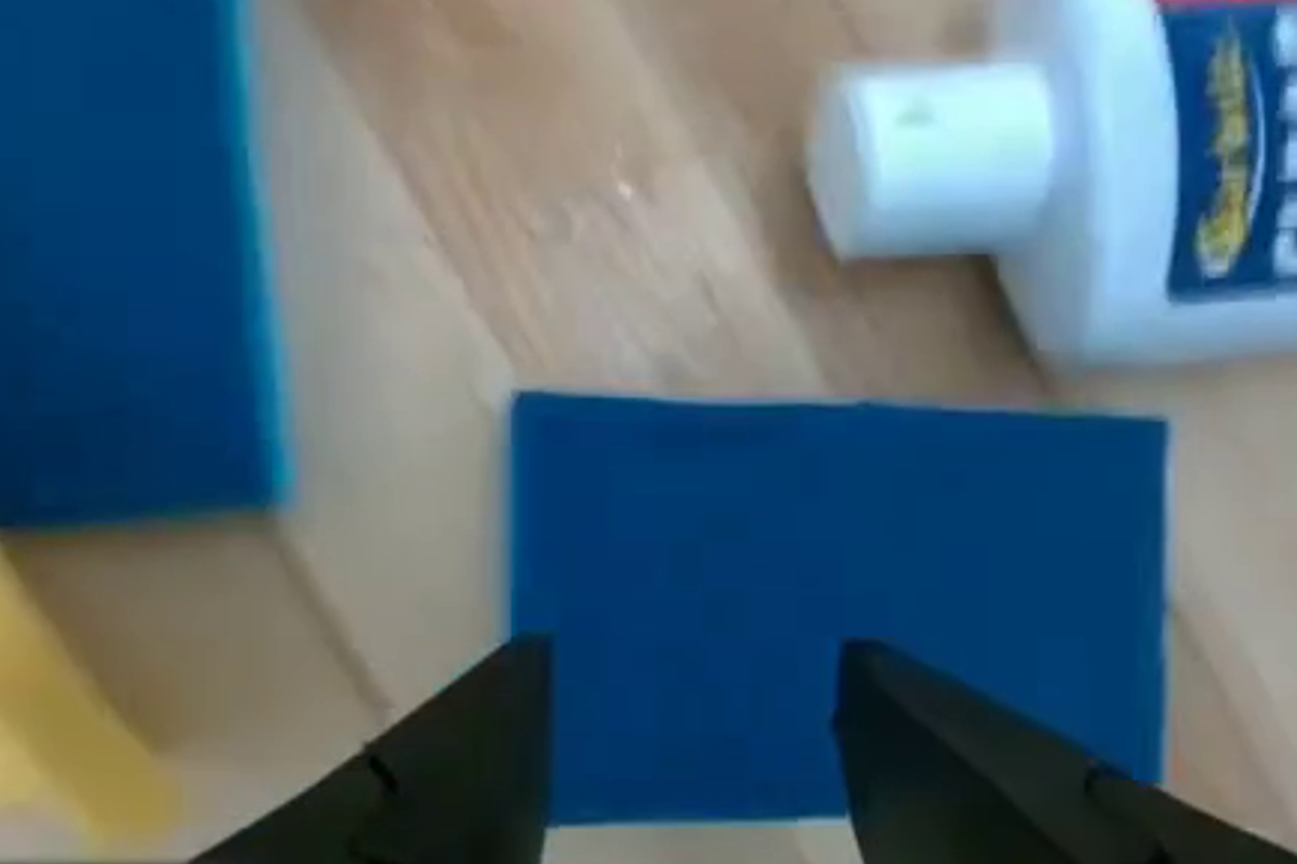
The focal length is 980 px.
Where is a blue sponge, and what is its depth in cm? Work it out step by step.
Position in the image: (748, 533)
Edge pixels: (512, 609), (1164, 609)
Span in pixels = 1164 - 512 = 652 px
True span ~ 10.7 cm
Distance from the camera = focal length * true span / span in pixels = 980 * 10.7 / 652 = 16.1 cm
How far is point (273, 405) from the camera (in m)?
0.139
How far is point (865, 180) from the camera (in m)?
0.133
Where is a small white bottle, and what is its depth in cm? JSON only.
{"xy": [1199, 156], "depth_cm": 13.4}
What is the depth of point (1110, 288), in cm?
13.8
